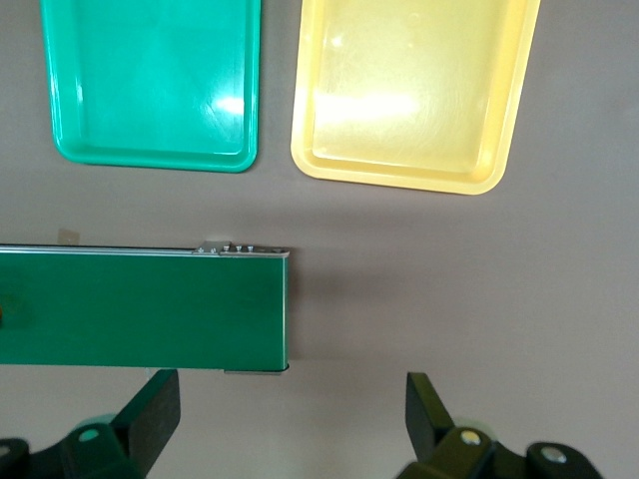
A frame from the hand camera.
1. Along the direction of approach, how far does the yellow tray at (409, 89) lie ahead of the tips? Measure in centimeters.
34.2 cm.
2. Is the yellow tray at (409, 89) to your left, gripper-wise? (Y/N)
N.
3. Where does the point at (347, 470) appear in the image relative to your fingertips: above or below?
Below.
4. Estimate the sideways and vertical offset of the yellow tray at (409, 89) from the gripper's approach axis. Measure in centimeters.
Right by 12.3 cm, up by 21.1 cm.
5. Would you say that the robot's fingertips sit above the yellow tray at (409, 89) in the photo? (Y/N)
N.
